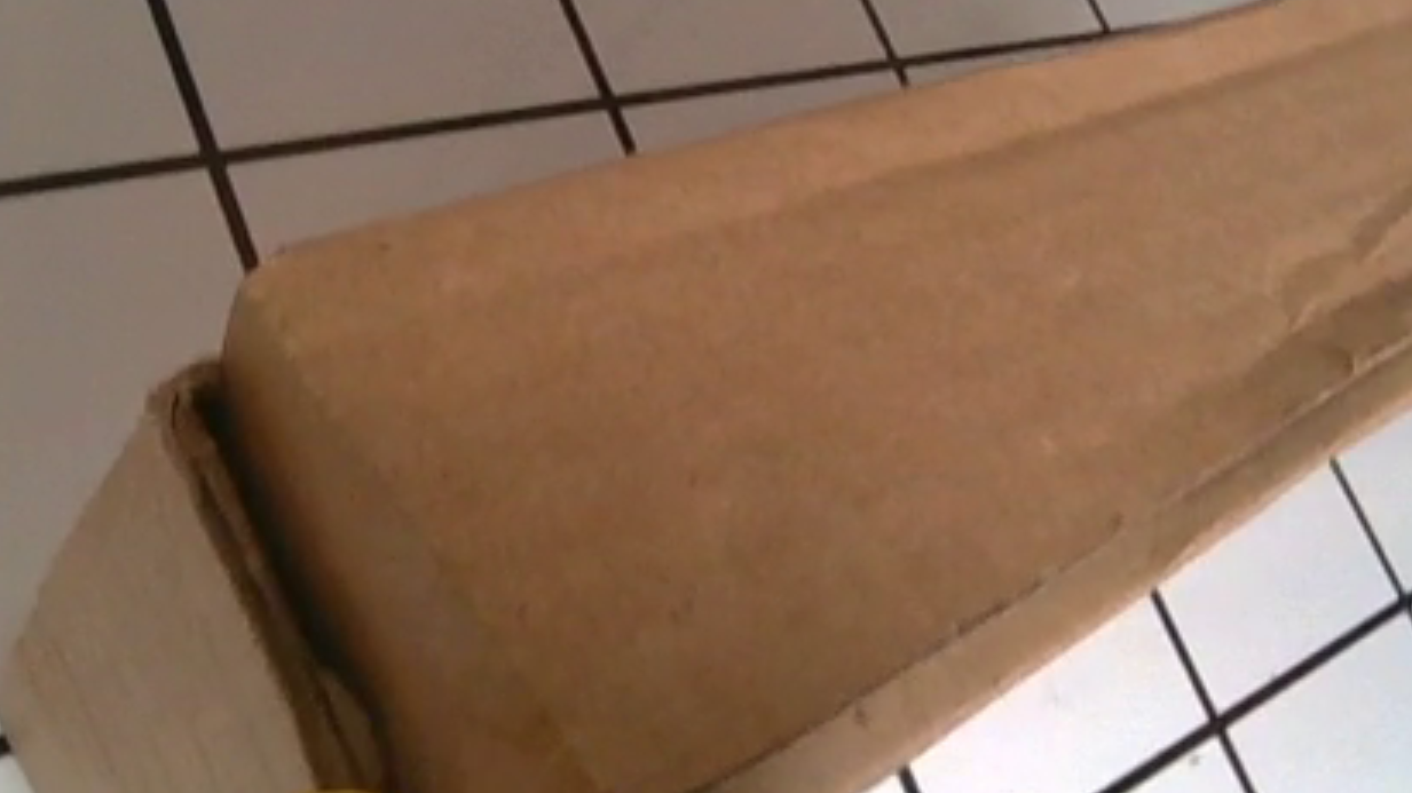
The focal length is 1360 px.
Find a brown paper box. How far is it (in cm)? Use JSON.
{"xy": [675, 482], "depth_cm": 10.3}
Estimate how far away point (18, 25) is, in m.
0.271
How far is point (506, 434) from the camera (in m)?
0.100
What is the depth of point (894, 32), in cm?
39.6
